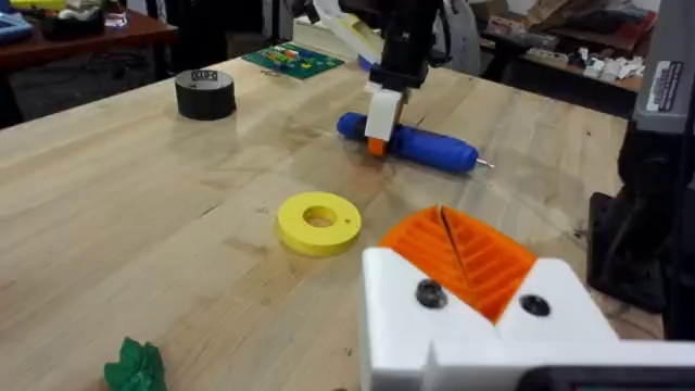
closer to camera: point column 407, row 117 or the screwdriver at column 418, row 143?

screwdriver at column 418, row 143

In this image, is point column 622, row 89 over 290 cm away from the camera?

No.

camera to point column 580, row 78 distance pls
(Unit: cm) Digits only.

174.4

